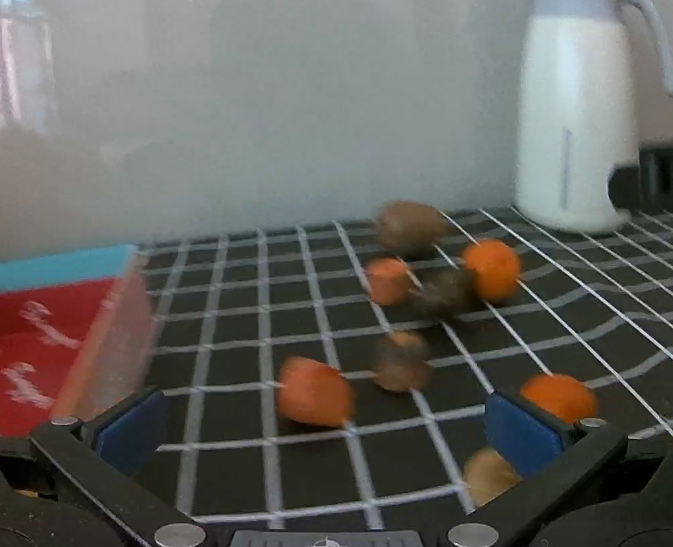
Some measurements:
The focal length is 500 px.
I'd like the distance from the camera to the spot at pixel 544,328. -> 30.4 centimeters
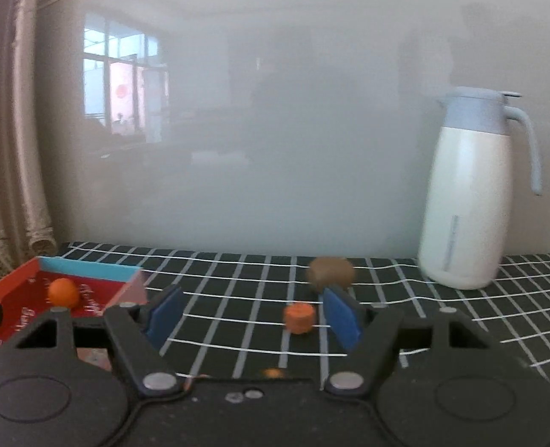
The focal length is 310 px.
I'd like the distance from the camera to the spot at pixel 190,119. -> 48.1 centimeters
